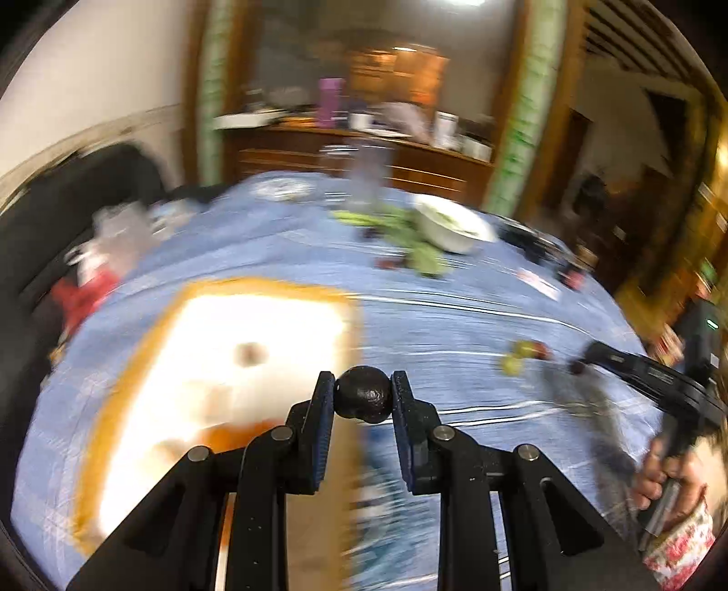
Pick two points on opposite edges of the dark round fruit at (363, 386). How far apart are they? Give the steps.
True size ≈ 2.4 cm
Edges: (363, 365), (363, 421)
Apparent size = 421 - 365 = 56 px
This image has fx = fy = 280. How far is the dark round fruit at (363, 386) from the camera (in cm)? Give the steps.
Depth = focal length · true size / apparent size = 280 · 2.4 / 56 = 12.0 cm
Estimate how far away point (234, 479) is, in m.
0.06
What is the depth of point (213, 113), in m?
1.02
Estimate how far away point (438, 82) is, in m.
0.90
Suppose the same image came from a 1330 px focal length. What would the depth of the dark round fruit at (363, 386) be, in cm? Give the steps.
Depth = focal length · true size / apparent size = 1330 · 2.4 / 56 = 57.0 cm
